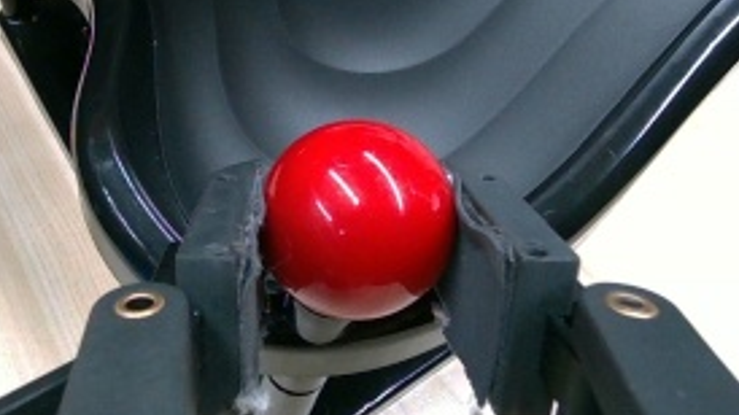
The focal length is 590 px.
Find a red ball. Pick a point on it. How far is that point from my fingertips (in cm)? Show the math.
Where the fingertips would meet: at (344, 222), depth ≈ 11.2 cm
Red ball: at (357, 187), depth ≈ 8.4 cm
Ahead = object depth - fingertip depth = 8.4 - 11.2 = -2.8 cm
Right of the fingertips ≈ 0.0 cm
Down from the fingertips ≈ -0.7 cm
Straight-line distance = √(ahead² + right² + down²) = √((-2.8)² + 0.0² + (-0.7)²) = 2.9 cm
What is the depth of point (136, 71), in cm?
14.8
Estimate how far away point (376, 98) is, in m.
0.153
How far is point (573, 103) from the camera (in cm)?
13.0
